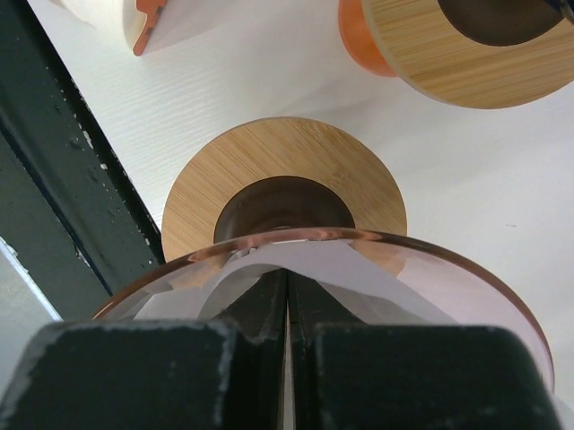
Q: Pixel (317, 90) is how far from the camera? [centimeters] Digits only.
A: 28.2
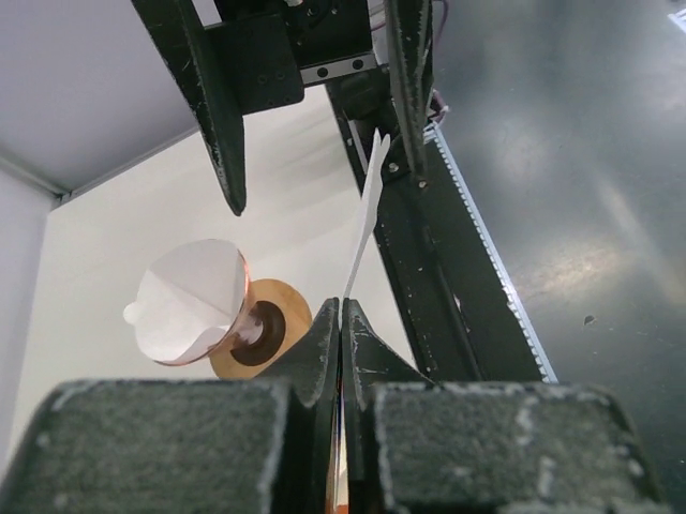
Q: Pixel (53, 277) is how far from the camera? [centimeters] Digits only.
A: 84.3
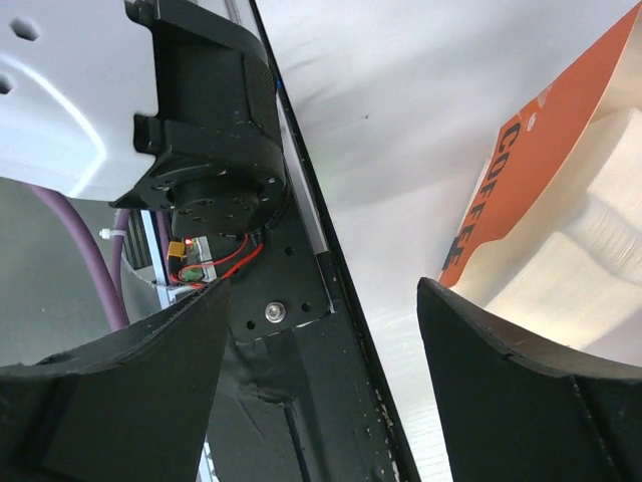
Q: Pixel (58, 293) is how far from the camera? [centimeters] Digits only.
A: 30.1
